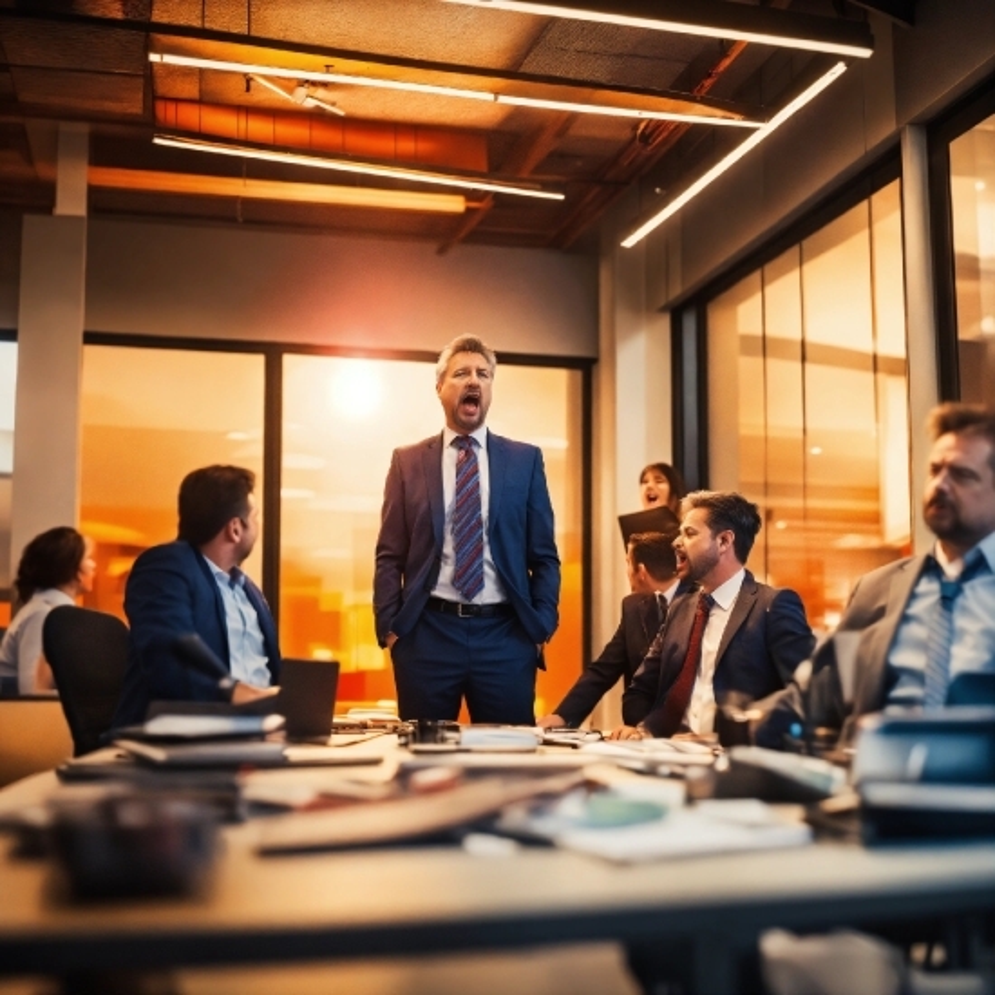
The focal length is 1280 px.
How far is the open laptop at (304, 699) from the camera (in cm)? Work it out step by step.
Edge pixels: (301, 659), (301, 739)
Real size ≈ 16.3 cm
Size in pixels = 739 - 659 = 80 px
Depth = focal length × real size / size in pixels = 1280 × 16.3 / 80 = 260.8 cm
